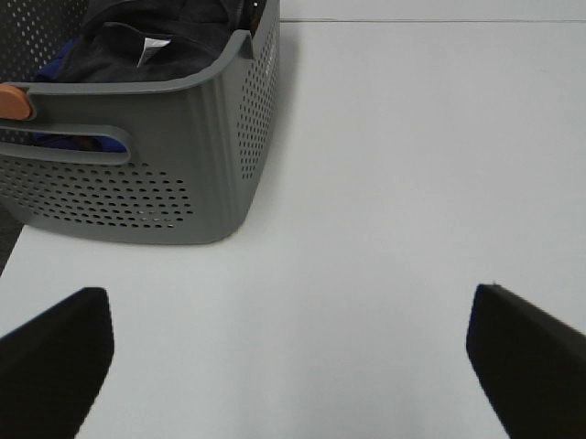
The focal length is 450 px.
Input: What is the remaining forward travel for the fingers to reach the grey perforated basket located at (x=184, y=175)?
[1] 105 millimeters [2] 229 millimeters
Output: 2
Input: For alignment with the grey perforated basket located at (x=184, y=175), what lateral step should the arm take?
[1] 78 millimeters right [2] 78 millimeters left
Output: 2
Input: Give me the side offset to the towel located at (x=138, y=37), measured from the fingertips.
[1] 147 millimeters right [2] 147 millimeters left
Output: 2
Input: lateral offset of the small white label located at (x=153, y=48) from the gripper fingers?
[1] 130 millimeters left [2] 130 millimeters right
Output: 1
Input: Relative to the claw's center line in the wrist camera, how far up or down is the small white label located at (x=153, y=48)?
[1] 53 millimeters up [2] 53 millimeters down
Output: 1
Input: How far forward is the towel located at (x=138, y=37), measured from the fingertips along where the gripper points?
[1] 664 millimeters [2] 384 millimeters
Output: 2
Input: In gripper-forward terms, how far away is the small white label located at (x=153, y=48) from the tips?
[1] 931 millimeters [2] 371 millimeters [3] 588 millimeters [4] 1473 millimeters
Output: 2
